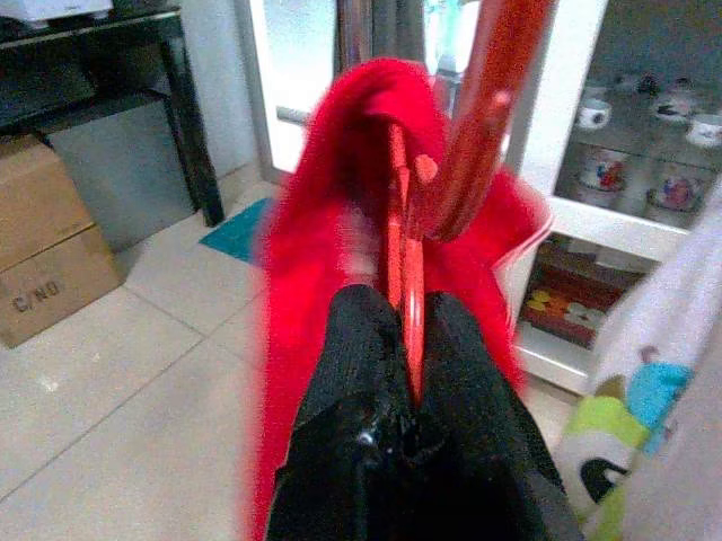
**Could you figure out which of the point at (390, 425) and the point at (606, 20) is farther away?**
point at (606, 20)

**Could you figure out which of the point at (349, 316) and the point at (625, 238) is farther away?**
point at (625, 238)

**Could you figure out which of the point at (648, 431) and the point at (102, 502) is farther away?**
point at (102, 502)

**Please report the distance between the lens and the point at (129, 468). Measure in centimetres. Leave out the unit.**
89.5

